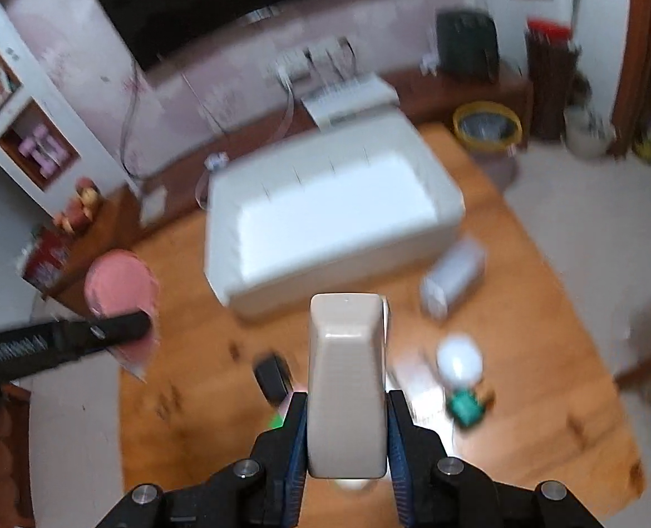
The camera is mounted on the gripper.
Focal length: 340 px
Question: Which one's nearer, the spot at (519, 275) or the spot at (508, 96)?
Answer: the spot at (519, 275)

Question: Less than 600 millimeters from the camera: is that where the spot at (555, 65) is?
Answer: no

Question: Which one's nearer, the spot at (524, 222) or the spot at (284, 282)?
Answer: the spot at (284, 282)

